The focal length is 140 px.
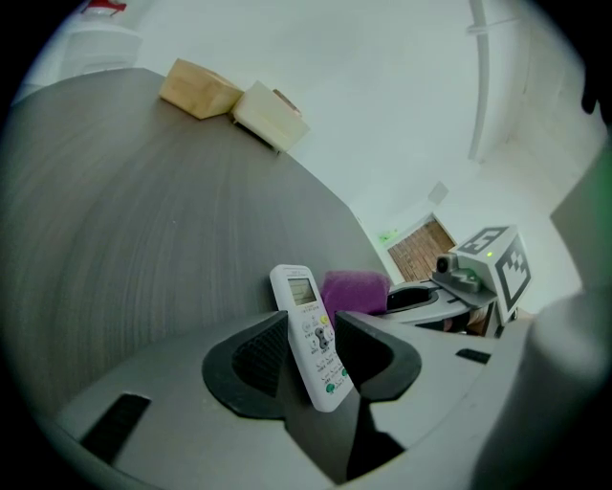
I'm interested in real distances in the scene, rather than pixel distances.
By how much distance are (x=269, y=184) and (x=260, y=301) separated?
0.216m

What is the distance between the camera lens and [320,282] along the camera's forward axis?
199 mm

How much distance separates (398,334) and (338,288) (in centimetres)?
8.1

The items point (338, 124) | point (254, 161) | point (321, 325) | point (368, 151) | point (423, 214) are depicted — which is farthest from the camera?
point (423, 214)

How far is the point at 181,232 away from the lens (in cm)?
9.2

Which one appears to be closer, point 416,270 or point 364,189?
point 364,189

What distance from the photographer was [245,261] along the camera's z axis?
127mm

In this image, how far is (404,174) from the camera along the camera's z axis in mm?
861

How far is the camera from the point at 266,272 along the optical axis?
0.453 ft

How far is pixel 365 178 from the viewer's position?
0.797 meters

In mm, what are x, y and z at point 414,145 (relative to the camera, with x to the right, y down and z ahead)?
(636, -589, 667)

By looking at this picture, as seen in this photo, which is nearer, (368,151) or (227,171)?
(227,171)

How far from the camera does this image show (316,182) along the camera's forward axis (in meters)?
0.626

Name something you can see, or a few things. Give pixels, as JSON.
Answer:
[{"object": "remote control", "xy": [308, 317]}]

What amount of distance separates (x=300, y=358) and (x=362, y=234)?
71.2cm

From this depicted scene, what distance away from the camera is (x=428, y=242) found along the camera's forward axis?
4.389ft

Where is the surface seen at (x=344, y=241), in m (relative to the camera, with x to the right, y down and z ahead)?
(0.099, -0.003, 0.405)

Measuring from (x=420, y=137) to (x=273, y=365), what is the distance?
1120mm
